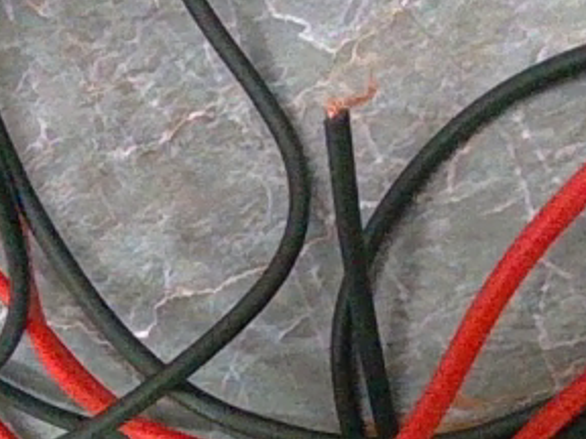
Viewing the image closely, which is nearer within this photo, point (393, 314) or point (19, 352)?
point (393, 314)

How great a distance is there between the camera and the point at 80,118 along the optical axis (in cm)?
14.0

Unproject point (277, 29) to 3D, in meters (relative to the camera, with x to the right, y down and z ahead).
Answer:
(-0.002, -0.029, 0.122)

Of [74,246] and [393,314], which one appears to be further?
[74,246]

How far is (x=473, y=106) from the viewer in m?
0.107

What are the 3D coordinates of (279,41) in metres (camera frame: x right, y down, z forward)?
(-0.002, -0.027, 0.122)

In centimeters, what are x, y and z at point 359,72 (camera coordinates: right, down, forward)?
(1.0, -2.1, 11.7)

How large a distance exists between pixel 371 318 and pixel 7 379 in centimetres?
7.8

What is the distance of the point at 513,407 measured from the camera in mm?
107

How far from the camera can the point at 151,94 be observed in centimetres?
13.3

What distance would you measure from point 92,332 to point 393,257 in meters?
0.058

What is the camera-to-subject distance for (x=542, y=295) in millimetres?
105

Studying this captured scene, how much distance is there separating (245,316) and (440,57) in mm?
45

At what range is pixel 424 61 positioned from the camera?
11.2 centimetres

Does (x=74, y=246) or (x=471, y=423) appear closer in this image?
(x=471, y=423)

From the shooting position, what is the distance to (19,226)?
0.120m

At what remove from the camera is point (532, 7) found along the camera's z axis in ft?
0.345

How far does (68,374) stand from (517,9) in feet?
0.281

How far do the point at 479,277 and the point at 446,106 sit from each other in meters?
0.024

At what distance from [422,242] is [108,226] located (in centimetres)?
5.6

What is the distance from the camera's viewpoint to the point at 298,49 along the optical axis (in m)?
0.121
